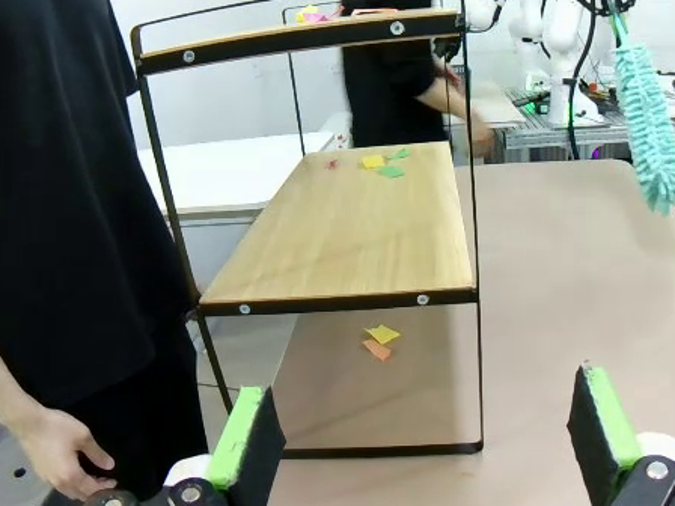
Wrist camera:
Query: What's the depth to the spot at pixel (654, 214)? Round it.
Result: 78 cm.
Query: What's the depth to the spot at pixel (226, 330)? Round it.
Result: 230 cm.
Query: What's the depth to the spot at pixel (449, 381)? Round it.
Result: 52 cm.
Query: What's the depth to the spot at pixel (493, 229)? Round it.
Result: 81 cm.
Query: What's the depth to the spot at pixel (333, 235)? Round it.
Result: 47 cm.
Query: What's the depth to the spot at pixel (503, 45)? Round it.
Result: 304 cm.
